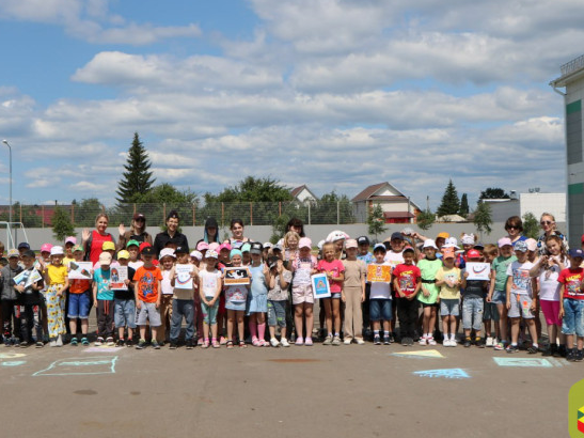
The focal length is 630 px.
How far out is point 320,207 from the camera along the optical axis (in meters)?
50.5

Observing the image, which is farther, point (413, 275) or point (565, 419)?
point (413, 275)

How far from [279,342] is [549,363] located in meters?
3.98

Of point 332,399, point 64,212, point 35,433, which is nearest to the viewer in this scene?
point 35,433

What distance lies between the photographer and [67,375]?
26.1ft

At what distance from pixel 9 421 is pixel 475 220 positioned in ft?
174

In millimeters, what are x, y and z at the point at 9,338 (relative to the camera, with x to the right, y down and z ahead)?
(-4758, 2003, 10479)

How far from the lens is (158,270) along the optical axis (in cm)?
1024

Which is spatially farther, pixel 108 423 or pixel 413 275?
pixel 413 275

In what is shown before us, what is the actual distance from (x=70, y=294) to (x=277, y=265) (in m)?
3.45

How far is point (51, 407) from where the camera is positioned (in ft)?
21.0

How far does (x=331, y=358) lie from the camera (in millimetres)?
9098

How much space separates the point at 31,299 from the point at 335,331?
16.6ft

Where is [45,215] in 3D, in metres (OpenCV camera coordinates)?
(-19.87, -0.29, 50.10)

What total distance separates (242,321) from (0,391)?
4143 mm

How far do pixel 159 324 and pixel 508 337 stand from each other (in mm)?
5561

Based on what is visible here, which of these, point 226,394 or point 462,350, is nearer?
point 226,394

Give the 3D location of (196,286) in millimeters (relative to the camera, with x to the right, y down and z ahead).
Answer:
(-1568, 1117, 10377)

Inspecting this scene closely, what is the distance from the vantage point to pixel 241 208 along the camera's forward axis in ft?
162

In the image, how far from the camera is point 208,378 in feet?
25.3

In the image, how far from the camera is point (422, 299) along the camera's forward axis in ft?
34.3

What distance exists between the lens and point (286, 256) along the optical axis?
1083 cm

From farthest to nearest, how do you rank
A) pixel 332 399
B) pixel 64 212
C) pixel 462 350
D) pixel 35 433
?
pixel 64 212, pixel 462 350, pixel 332 399, pixel 35 433
